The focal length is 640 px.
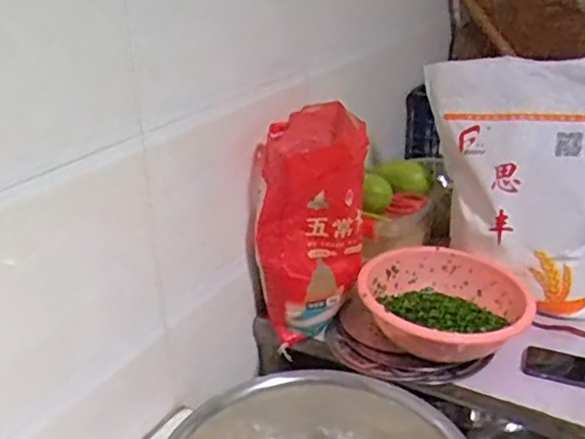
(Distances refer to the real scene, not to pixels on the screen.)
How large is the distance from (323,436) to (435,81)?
28.15 inches

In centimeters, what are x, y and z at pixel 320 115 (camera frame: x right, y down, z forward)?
(5.1, -18.8, 115.9)

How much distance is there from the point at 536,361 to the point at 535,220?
256mm

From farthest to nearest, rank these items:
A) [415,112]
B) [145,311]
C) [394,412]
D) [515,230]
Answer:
[415,112] → [515,230] → [145,311] → [394,412]

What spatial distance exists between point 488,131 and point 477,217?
0.171 m

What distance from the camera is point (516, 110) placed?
1.174m

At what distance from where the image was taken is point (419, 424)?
0.882 m

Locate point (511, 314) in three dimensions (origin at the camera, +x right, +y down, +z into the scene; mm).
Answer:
(386, 168, 1117)

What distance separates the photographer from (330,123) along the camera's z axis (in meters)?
1.164

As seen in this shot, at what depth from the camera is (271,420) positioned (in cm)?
92.5

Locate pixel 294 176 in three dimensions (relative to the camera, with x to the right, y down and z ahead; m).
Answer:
(0.003, -0.070, 1.041)

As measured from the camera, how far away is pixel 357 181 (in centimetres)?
112.1

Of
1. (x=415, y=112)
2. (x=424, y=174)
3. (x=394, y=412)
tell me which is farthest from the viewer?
(x=415, y=112)

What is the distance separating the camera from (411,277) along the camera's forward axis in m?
1.233

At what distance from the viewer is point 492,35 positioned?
1902 millimetres

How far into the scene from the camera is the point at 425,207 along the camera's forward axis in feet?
4.329

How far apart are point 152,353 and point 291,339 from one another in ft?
0.821

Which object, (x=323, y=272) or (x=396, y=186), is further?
(x=396, y=186)

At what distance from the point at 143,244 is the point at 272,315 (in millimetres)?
300

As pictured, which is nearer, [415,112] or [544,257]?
[544,257]

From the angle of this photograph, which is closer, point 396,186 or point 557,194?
point 557,194

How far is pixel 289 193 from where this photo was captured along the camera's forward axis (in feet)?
3.489

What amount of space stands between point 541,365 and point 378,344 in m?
0.292
